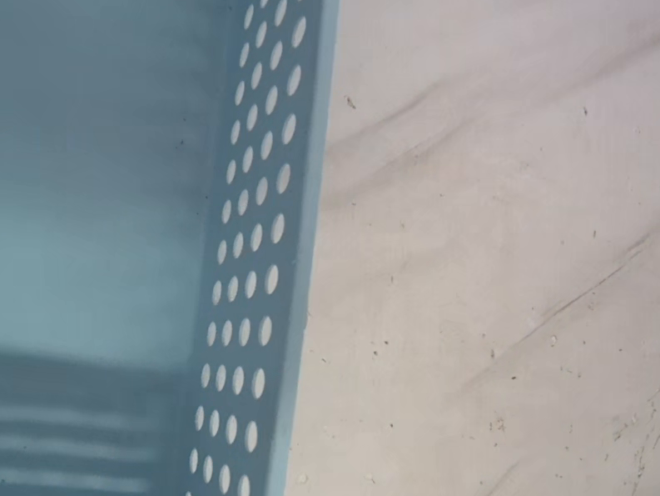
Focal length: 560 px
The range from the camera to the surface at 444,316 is 28.8 cm.
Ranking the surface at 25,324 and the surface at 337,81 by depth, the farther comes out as the surface at 337,81.
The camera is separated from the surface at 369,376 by 26.2 cm.
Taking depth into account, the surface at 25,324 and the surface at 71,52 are 10.3 cm apart.
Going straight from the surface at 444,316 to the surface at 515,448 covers 7.6 cm.
